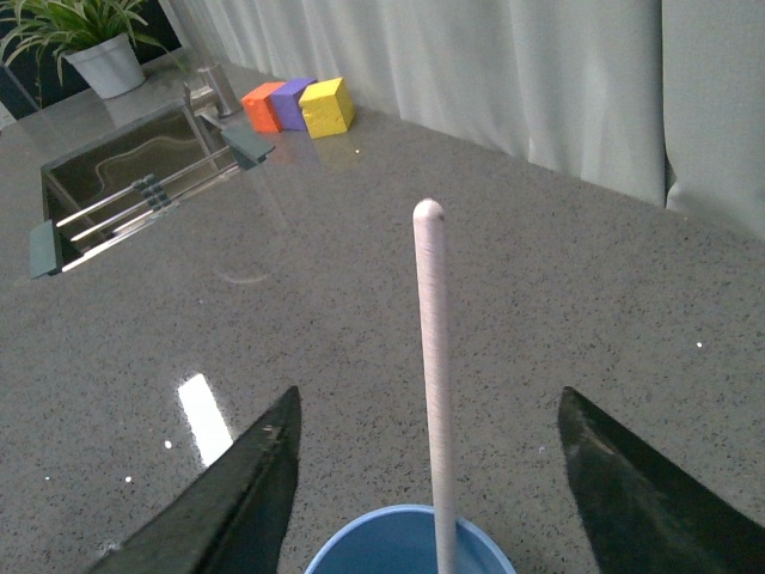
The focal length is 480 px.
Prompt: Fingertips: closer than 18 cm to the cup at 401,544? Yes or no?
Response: Yes

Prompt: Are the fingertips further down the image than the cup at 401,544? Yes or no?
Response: No

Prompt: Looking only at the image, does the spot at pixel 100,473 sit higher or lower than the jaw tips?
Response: Lower

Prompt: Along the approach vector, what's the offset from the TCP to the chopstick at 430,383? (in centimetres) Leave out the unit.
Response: 3.0

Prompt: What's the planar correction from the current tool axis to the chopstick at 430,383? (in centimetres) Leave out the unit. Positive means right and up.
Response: 0.6, -2.1

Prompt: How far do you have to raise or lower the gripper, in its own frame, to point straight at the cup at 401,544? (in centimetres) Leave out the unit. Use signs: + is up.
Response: -13.3

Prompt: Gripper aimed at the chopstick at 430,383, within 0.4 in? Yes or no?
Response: No

